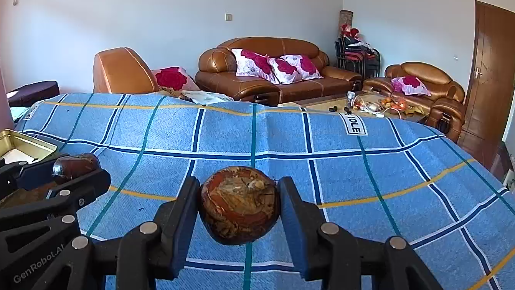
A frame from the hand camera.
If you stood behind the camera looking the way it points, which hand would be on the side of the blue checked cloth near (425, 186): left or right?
right
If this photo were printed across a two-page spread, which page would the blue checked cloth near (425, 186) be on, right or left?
right
